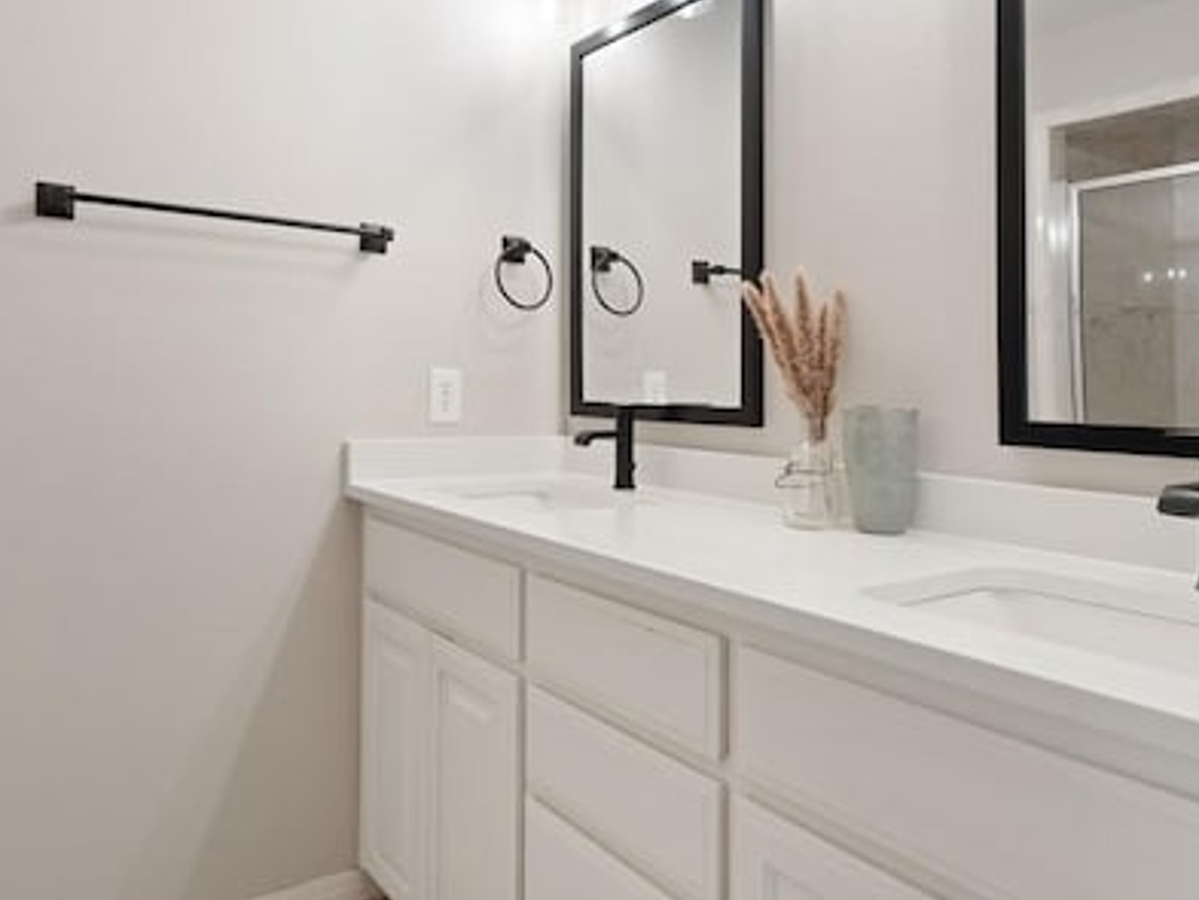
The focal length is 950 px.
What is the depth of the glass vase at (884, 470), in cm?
141.6
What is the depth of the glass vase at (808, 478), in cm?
150.4
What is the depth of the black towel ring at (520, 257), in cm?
219.0
